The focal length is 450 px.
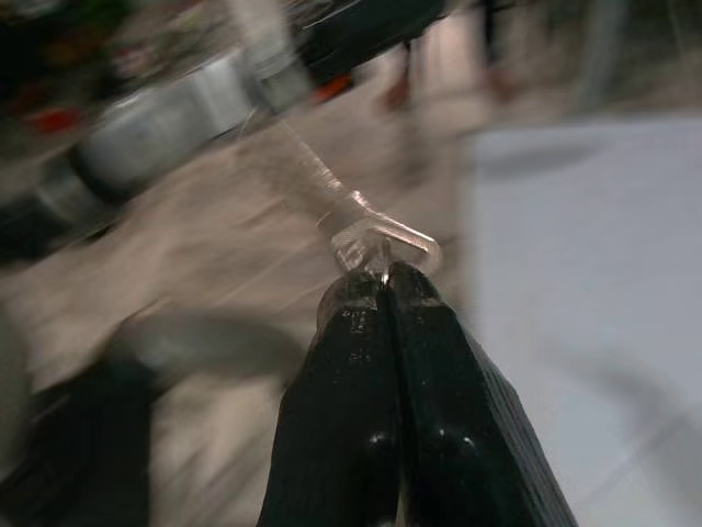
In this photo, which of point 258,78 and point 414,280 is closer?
point 414,280

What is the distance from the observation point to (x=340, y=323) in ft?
0.232

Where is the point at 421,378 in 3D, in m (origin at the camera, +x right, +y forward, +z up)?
(0.010, 0.061, -0.016)

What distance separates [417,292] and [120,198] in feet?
1.036

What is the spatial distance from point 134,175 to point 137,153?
0.018 meters

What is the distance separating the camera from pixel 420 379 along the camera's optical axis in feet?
0.201

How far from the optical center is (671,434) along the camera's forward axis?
0.843ft

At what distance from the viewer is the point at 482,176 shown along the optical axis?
0.392m

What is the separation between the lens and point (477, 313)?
32.0 centimetres

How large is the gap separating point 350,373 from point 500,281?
0.293 m

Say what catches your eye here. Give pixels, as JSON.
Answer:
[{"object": "white plastic table", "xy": [591, 275]}, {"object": "thin silvery key ring", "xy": [378, 235]}]

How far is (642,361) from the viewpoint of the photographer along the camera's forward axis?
0.929 ft

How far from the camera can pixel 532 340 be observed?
303mm

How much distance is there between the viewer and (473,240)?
357mm

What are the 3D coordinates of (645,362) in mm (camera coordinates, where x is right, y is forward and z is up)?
(186, 282, -66)

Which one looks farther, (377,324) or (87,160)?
(87,160)
